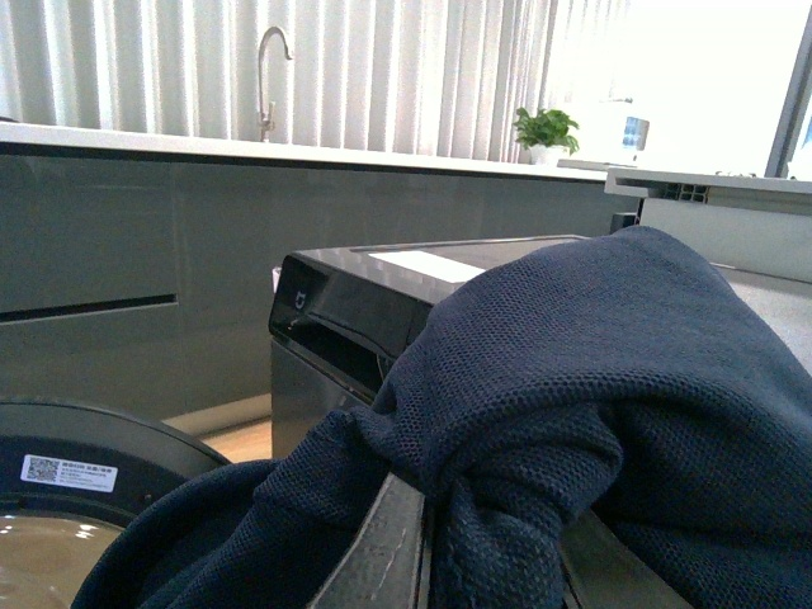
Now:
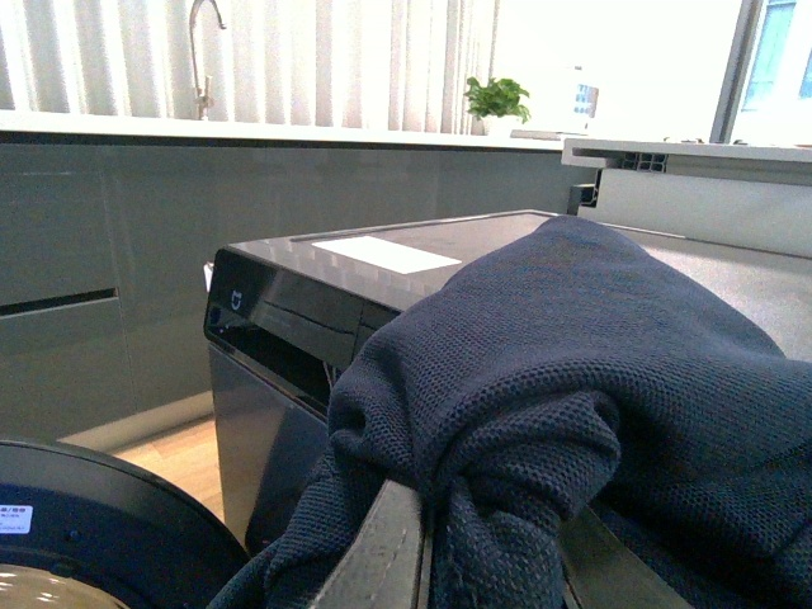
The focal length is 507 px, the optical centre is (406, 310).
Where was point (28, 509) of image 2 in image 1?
[114, 470]
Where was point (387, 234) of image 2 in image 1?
[436, 249]
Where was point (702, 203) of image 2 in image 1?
[743, 234]
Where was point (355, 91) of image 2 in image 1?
[407, 119]
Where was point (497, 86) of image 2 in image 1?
[546, 117]
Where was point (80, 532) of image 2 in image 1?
[154, 497]
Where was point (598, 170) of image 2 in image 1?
[640, 199]
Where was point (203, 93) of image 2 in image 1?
[266, 117]
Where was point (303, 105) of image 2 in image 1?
[357, 131]
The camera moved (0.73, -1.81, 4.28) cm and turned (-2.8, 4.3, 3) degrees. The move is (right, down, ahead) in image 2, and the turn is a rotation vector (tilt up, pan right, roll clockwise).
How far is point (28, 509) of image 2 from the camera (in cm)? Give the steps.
Same point in image 1: (114, 470)
Lens distortion: small
Corrected for the turn = (114, 470) rotated by (2.8, -4.3, -3) degrees = (75, 466)
Parallax in x = 75 − 28 = 47 px
Pixels from centre = 75 − 406 = -331 px
Depth = (focal length × move right − pixels from centre × move ahead) / parallax = (507 × 0.73 − (-331) × 4.28) / 47 = (370.11 − (-1416.68)) / 47 = 1786.79 / 47 = 38.0 cm
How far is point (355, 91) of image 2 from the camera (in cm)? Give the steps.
Same point in image 1: (407, 119)
Lens distortion: small
Corrected for the turn = (407, 119) rotated by (2.8, -4.3, -3) degrees = (358, 91)
Parallax in x = 358 − 355 = 3 px, too small to triangulate
Depth by eye ≈ 219.7 cm
